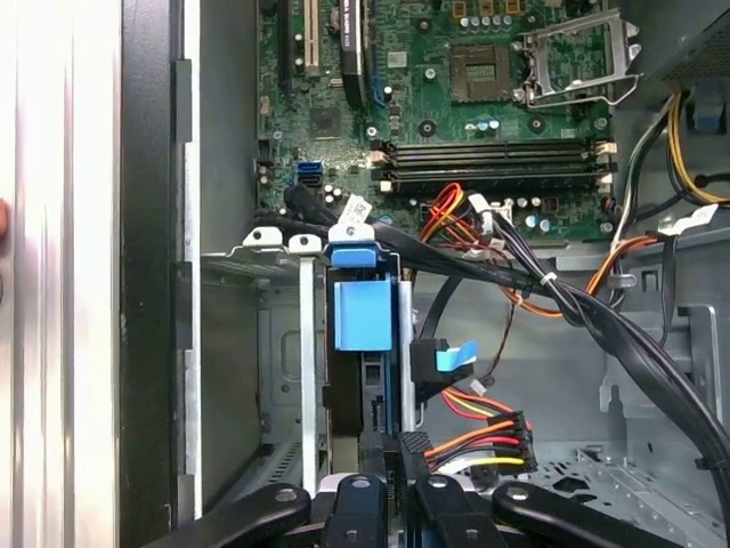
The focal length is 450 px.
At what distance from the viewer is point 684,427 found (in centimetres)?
19.2

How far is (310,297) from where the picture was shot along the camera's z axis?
17.5 centimetres

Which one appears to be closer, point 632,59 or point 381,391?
point 381,391

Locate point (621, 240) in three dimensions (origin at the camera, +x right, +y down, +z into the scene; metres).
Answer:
(0.168, -0.025, 0.291)

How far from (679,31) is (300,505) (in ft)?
0.991

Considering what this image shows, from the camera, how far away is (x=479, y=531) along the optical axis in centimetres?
8.7

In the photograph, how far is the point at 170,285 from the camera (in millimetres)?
160

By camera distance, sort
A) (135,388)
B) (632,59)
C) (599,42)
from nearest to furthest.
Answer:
(135,388) → (632,59) → (599,42)

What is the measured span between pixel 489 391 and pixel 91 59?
0.394 m

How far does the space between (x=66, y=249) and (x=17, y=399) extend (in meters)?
0.120

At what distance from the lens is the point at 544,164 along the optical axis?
30.0 cm

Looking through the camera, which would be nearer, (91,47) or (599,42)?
(599,42)

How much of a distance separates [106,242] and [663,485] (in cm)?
40.7

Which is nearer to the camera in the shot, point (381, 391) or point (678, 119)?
point (381, 391)

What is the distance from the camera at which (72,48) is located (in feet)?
1.155

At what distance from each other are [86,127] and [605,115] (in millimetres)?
384

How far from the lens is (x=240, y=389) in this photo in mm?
273

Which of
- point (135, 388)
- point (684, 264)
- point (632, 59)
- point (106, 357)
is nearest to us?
point (135, 388)

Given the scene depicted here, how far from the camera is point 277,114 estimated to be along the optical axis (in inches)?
12.64

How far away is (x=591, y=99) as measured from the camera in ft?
0.968

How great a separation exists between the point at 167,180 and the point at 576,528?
0.521 feet

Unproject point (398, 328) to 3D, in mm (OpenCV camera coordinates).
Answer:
(14, 19, 178)

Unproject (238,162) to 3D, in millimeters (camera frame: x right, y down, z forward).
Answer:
(-75, -71, 274)
